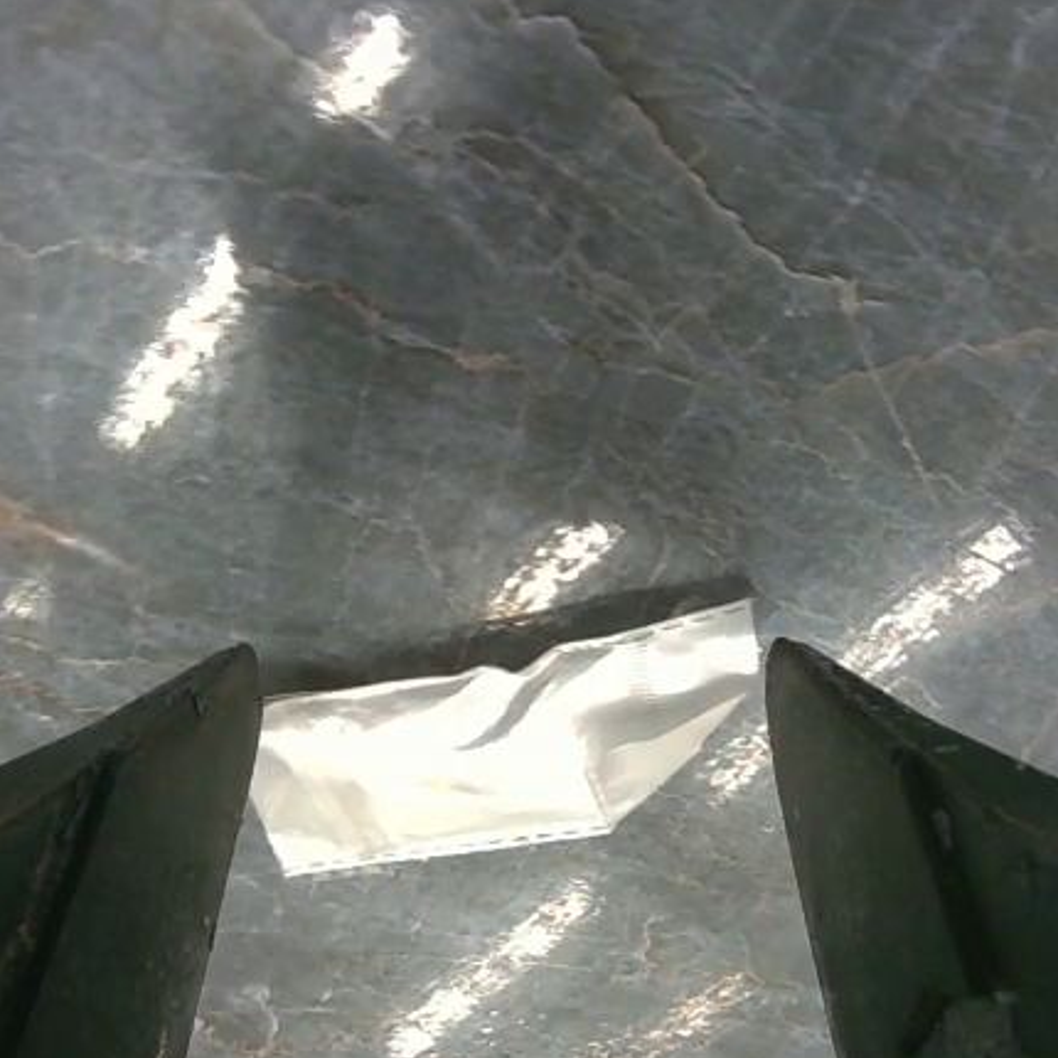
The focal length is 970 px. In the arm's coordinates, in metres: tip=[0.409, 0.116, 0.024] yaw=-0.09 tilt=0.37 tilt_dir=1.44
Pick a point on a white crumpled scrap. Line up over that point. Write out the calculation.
White crumpled scrap: pixel (510, 736)
Going straight down, the gripper lands at: (508, 628)
Offset right in the picture ~ 0.000 m
Offset up in the picture ~ -0.021 m
Picture right, in the arm's axes = (cos(yaw), sin(yaw)) = (cos(-0.09), sin(-0.09)) = (0.996, -0.090)
Picture up, in the arm's axes = (-sin(yaw), cos(yaw)) = (0.090, 0.996)
Move = offset right * picture right + offset up * picture up = 0.000 * (0.996, -0.090) + (-0.021) * (0.090, 0.996) = (-0.002, -0.021) m
Goal = tip + move = (0.409, 0.116) + (-0.002, -0.021) = (0.407, 0.095) m
Distance to move = sqrt((-0.002)**2 + (-0.021)**2) = 0.021 m
Lined up before the move (within 0.02 m)? 0.021 >= 0.02, so no
